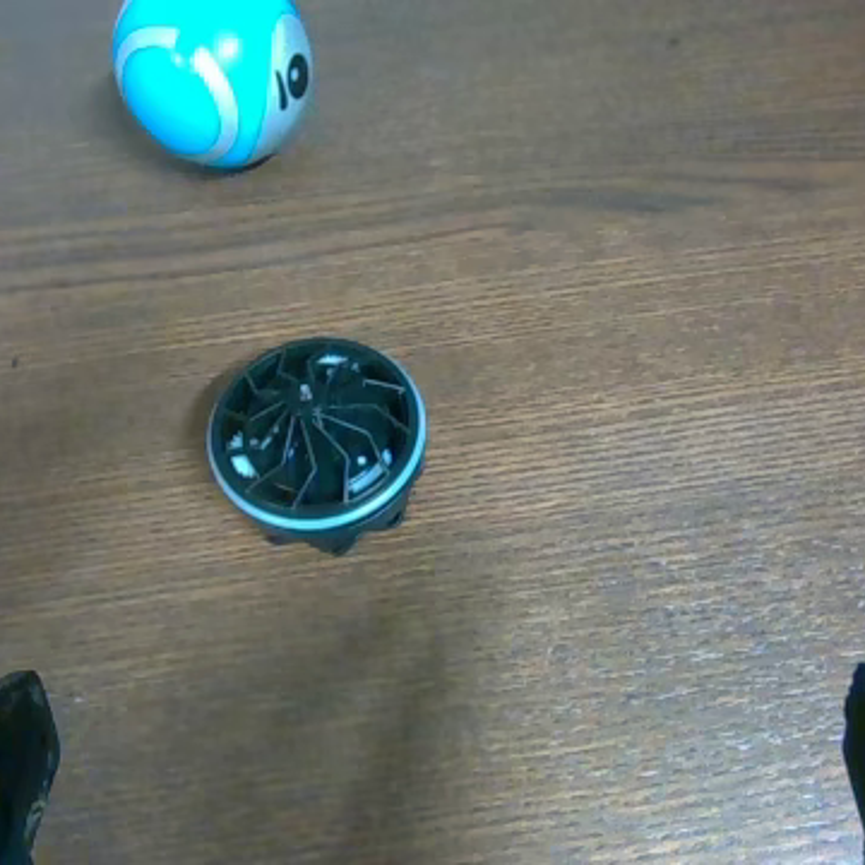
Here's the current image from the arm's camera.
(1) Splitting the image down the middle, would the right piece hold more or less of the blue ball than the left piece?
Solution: Less
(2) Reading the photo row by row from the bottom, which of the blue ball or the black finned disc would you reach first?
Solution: The black finned disc
